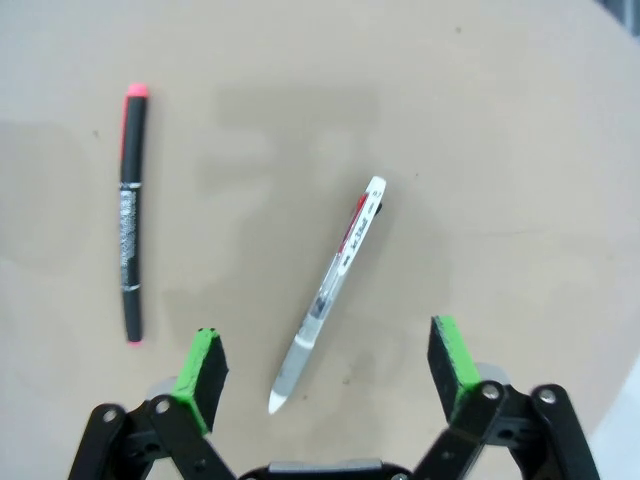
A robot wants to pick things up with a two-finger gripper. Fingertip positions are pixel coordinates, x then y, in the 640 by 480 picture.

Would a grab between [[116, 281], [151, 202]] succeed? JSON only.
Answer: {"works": false, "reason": "slips"}

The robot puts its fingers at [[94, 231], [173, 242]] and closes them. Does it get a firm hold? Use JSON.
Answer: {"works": true}

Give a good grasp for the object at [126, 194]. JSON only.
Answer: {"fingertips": [[105, 219], [160, 223]]}

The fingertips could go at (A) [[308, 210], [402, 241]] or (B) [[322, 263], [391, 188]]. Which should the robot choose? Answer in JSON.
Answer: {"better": "A", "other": "slips"}

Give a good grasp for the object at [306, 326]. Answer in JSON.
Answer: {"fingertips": [[328, 223], [376, 244]]}

